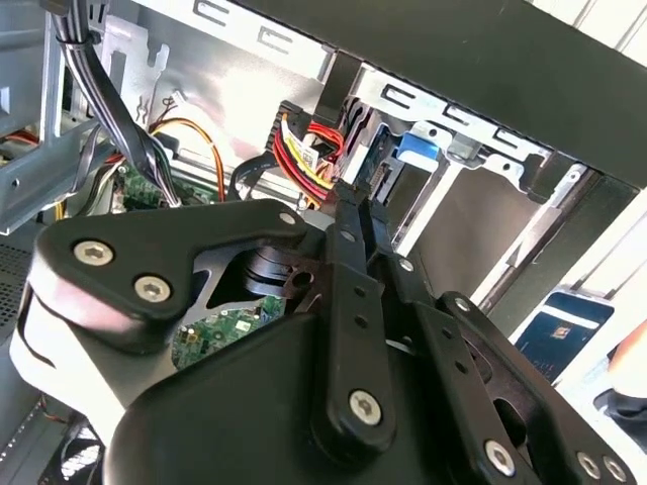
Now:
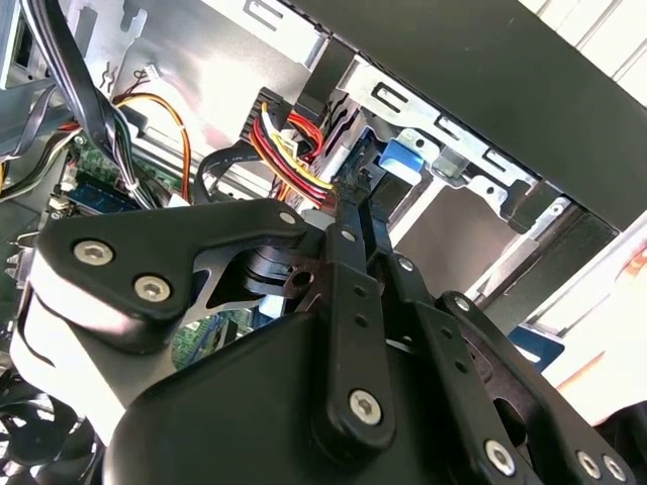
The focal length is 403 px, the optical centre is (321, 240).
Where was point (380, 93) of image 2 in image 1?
[389, 93]
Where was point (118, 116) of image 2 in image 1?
[155, 143]
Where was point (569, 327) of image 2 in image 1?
[617, 288]
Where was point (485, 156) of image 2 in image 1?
[496, 136]
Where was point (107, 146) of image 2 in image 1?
[149, 172]
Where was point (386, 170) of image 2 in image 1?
[404, 161]
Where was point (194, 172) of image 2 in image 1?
[227, 183]
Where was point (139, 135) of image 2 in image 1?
[174, 157]
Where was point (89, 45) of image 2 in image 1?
[123, 84]
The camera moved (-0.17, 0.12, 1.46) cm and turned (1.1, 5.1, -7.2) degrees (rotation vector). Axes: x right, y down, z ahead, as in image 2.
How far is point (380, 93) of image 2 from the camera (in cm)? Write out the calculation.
In image 1: (389, 93)
Lens distortion: small
Corrected for the turn = (389, 93) rotated by (-1.1, -5.1, 7.2) degrees = (369, 111)
Parallax in y = 111 − 93 = 18 px
Pixels from centre = 111 − 240 = -129 px
Depth = (focal length × move down − pixels from centre × move ahead) / parallax = (403 × 0.12 − (-129) × 1.46) / 18 = (48.36 − (-188.34)) / 18 = 236.7 / 18 = 13.1 cm
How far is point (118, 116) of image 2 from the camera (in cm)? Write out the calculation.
In image 1: (155, 143)
Lens distortion: small
Corrected for the turn = (155, 143) rotated by (-1.1, -5.1, 7.2) degrees = (126, 124)
Parallax in x = 126 − 118 = 8 px, too small to triangulate
Depth ≈ 22.9 cm
